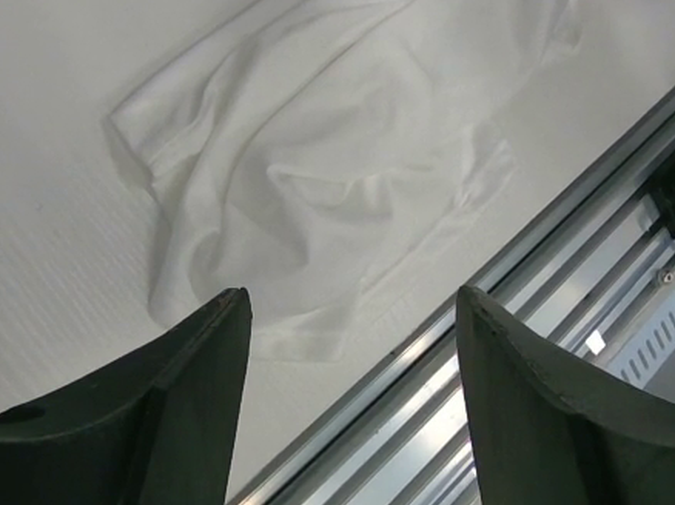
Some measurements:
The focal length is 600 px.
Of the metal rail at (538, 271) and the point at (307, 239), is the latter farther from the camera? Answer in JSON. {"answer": false}
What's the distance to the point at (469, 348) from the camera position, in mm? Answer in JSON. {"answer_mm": 133}
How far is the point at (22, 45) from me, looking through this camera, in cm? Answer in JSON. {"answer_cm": 25.6}
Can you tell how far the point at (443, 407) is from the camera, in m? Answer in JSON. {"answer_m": 0.358}
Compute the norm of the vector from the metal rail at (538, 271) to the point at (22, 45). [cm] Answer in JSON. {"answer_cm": 31.6}
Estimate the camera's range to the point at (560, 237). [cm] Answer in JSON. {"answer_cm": 39.8}
